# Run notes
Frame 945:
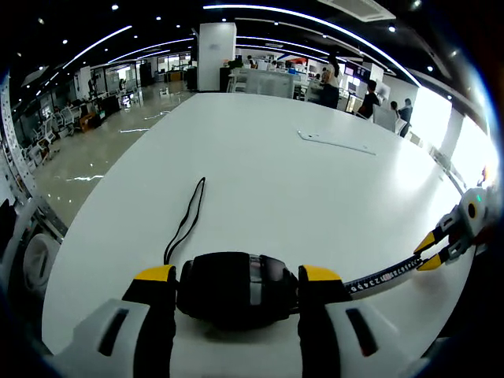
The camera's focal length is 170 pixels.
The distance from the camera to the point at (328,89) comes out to 91.5 inches.
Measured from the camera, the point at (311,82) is 98.3 inches away.
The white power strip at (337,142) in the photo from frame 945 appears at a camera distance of 17.4 inches.
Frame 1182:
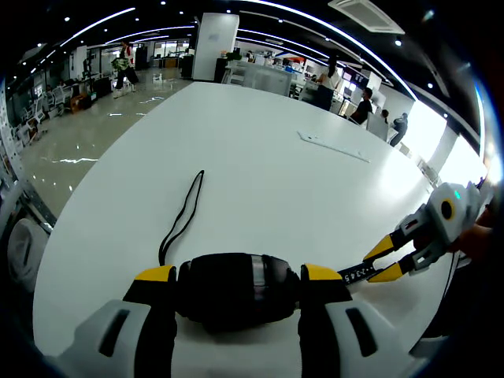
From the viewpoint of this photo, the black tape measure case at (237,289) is 3.0 inches away.
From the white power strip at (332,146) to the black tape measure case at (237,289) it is 20.3 inches.
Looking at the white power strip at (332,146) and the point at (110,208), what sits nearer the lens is the point at (110,208).
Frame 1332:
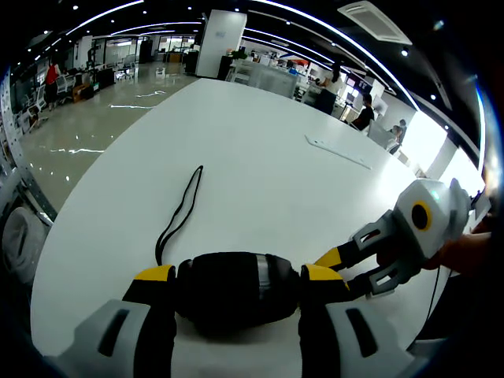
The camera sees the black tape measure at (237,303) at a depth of 2.7 inches.
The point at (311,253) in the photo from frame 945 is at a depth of 7.2 inches.
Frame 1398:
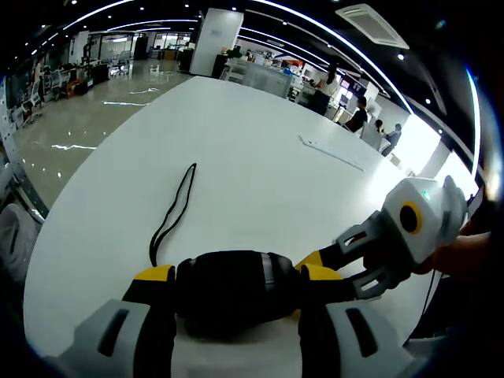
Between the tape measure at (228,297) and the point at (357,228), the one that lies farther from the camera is the point at (357,228).
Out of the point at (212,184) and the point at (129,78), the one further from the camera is the point at (129,78).
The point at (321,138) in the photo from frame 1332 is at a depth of 20.0 inches.
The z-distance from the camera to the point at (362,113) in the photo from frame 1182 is 82.9 inches.
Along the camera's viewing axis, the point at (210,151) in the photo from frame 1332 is 11.3 inches out.
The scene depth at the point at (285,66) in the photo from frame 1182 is 166.2 inches.
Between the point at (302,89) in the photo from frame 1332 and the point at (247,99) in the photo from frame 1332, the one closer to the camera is the point at (247,99) in the photo from frame 1332.
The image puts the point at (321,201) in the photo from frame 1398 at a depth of 11.2 inches.
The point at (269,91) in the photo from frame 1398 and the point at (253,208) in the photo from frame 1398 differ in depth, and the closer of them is the point at (253,208) in the photo from frame 1398.
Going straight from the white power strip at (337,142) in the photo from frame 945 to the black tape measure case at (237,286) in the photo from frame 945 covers 20.0 inches.
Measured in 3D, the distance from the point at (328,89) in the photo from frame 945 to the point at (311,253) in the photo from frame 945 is 126.4 inches.
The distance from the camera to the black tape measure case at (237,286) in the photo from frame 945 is 2.9 inches.
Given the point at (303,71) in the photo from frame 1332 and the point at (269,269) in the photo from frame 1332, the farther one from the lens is the point at (303,71) in the photo from frame 1332.
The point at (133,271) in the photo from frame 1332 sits 4.9 inches from the camera.
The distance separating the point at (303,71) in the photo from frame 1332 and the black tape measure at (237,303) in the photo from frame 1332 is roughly 253.9 inches.
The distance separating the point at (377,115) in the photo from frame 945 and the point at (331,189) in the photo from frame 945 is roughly 55.7 inches.
